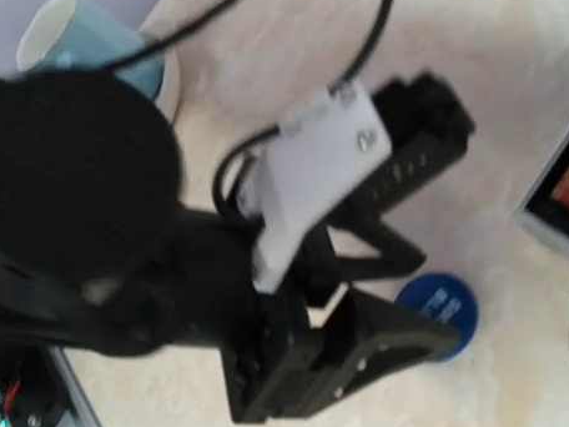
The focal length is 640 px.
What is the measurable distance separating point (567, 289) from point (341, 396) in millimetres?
118

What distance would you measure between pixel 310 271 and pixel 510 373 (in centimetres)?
12.0

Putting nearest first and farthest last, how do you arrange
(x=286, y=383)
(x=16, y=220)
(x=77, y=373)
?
(x=16, y=220)
(x=286, y=383)
(x=77, y=373)

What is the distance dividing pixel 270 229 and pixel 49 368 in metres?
0.366

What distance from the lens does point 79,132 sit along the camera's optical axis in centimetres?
15.2

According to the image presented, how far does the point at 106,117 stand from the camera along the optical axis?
0.156m

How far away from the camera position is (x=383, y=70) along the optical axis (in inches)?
16.25

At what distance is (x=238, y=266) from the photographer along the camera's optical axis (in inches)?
9.26

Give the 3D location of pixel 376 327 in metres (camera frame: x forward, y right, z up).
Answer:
(0.228, 0.033, -0.042)

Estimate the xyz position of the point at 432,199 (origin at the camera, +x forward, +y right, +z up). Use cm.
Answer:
(35.1, 8.3, 0.8)

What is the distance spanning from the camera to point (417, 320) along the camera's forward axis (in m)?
0.255

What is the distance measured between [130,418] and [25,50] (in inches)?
12.45

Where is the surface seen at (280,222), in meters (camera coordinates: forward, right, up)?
(0.221, -0.002, -0.003)

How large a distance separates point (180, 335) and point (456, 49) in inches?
10.00

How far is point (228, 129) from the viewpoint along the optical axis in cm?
49.3

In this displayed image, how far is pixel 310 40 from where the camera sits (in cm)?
47.3

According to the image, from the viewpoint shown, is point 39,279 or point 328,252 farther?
point 328,252

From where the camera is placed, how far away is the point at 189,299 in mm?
226

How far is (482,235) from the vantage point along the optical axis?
0.322 metres

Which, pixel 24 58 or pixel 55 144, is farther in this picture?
pixel 24 58

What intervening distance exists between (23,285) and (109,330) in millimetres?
58

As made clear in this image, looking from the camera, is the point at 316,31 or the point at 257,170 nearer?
the point at 257,170

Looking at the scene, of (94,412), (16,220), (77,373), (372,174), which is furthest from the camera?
(77,373)
